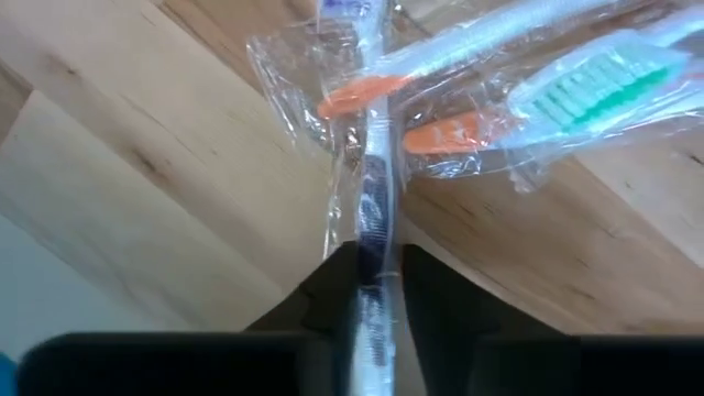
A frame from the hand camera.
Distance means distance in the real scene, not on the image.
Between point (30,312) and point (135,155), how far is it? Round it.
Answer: Around 0.07 metres, point to point.
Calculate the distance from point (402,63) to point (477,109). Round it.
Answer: Straight line: 0.02 metres.
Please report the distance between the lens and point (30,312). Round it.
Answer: About 0.12 metres.
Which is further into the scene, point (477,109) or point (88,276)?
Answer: The farther one is point (88,276).
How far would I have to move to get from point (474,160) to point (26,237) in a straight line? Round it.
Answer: Best guess: 0.14 metres.
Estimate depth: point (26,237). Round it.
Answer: Close to 0.12 metres.
